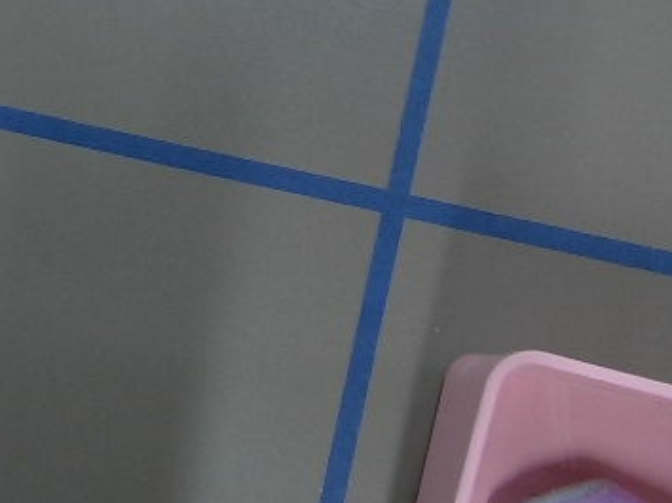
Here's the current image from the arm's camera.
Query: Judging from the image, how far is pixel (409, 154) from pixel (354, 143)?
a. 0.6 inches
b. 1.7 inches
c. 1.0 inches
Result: c
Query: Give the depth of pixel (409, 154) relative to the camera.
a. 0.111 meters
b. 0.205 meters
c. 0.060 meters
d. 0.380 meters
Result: d
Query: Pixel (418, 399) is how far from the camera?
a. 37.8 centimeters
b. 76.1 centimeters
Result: a
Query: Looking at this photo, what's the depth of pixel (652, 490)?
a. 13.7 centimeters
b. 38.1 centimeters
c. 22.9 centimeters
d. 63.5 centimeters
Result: b
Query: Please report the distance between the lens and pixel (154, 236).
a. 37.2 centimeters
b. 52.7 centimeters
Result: a
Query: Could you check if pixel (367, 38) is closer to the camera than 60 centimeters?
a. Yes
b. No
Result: a
